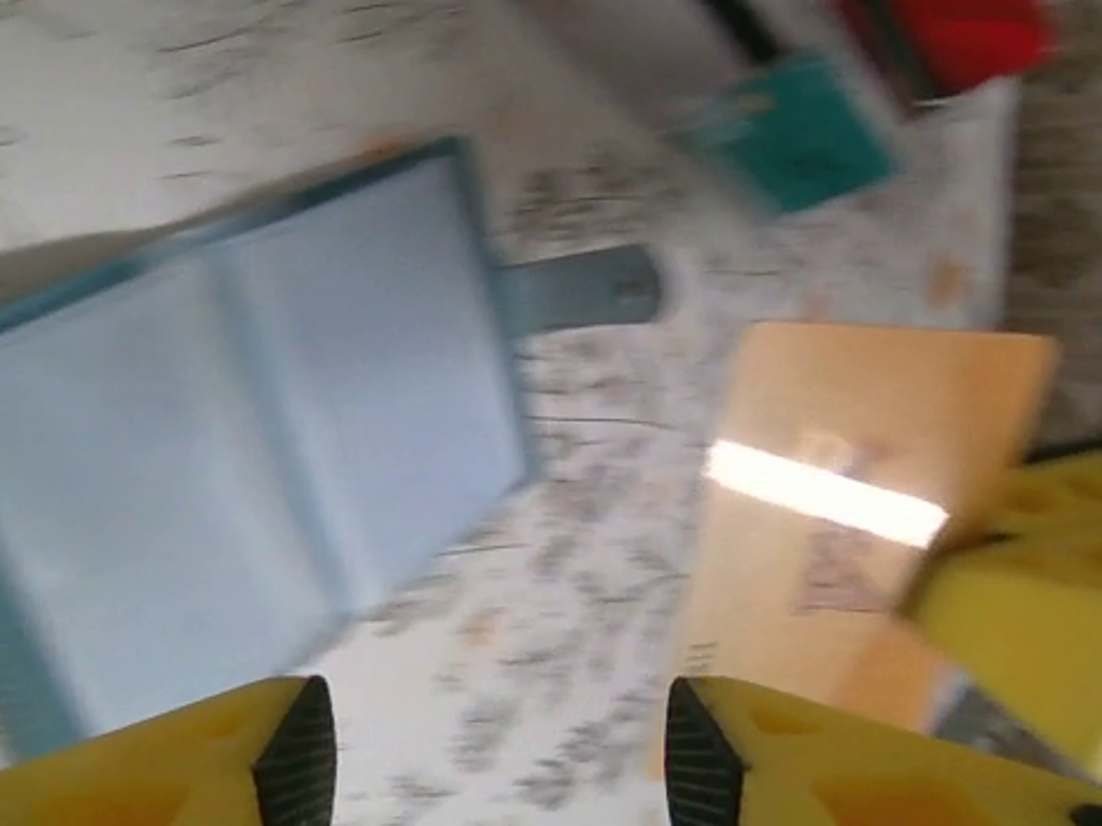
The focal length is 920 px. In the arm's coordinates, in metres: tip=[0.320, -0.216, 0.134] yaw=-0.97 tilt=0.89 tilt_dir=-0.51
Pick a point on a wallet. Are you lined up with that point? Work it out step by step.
Wallet: at (170, 464)
Spot straight below the gripper: (64, 542)
Error right in the image: about 0.022 m
Error up in the image: about 0.011 m
Image right, in the arm's axes = (cos(yaw), sin(yaw)) = (cos(-0.97), sin(-0.97)) = (0.565, -0.825)
Image up, in the arm's axes = (-sin(yaw), cos(yaw)) = (0.825, 0.565)
Move = error right * image right + error up * image up = 0.022 * (0.565, -0.825) + 0.011 * (0.825, 0.565) = (0.022, -0.012) m
Target = tip + move = (0.320, -0.216) + (0.022, -0.012) = (0.342, -0.228) m
Distance to move = sqrt(0.022^2 + (-0.012)^2) = 0.025 m
Lined up (within 0.02 m)? 0.025 >= 0.02, so no
